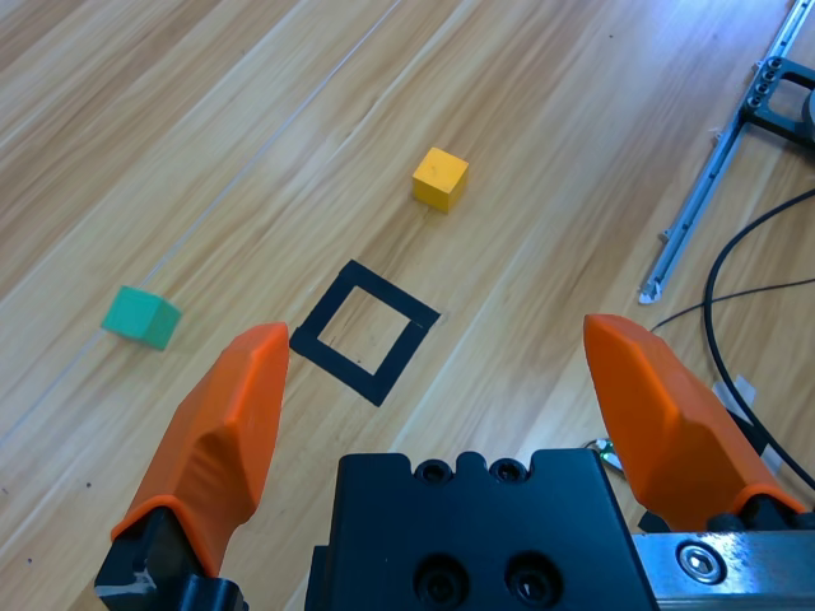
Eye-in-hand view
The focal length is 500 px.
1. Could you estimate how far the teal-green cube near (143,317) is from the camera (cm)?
42.4 centimetres
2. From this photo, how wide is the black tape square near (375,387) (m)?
0.099 metres
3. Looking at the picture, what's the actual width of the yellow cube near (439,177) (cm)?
4.9 centimetres
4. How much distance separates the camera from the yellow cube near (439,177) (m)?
0.467 metres
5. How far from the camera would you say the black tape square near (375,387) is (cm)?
44.1 centimetres
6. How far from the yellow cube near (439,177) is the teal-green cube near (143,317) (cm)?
29.0 centimetres
